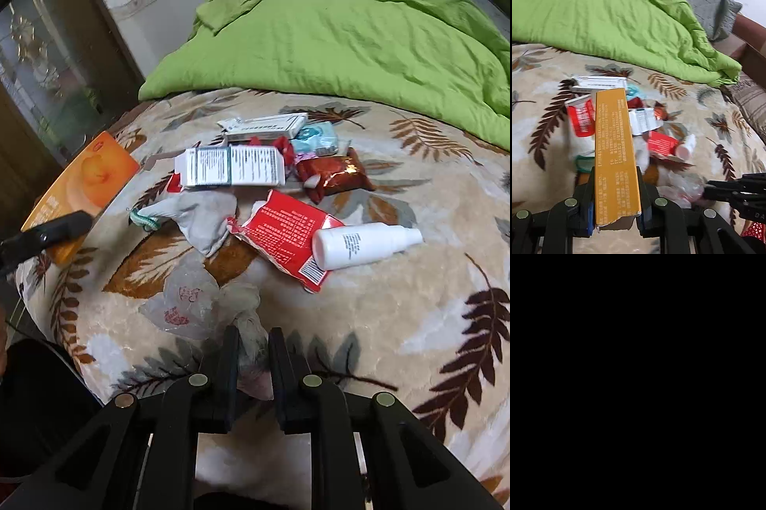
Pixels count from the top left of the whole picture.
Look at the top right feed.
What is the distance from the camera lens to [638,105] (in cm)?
29.1

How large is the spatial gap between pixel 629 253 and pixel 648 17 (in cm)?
73.3

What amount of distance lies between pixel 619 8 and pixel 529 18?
0.33m

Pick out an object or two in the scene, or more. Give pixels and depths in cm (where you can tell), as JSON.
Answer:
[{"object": "red mesh basket", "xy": [755, 233]}, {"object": "green quilt", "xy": [591, 15], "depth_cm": 42.6}, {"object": "long orange carton", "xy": [614, 148], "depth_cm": 10.0}]

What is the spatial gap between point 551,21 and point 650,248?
592 mm

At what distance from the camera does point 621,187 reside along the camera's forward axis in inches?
3.21

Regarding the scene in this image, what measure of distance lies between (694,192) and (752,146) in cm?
45.7

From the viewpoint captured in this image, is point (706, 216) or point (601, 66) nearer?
point (706, 216)

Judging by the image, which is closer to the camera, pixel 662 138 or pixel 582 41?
pixel 662 138

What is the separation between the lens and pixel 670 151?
281 millimetres

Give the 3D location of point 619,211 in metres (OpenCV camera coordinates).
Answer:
(-0.009, 0.042, 0.072)

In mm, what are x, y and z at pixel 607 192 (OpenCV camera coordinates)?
(-16, 35, 79)

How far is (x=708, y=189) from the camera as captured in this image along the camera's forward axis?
0.19m

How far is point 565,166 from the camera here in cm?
18.8

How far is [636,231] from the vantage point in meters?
0.17

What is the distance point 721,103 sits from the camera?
599 millimetres

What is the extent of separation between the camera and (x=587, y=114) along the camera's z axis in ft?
0.73

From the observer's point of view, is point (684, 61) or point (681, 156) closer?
point (681, 156)
